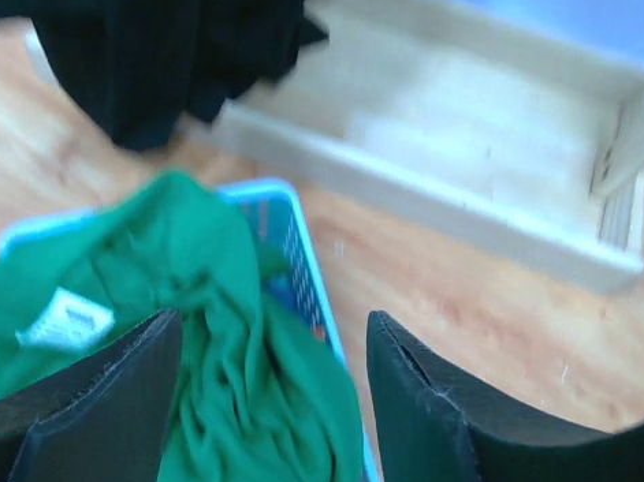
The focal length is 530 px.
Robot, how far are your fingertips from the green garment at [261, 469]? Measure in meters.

approx. 0.095 meters

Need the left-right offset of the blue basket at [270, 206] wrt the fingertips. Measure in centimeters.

left by 1.3 centimeters

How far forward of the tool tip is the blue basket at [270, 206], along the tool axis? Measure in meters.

approx. 0.208 meters

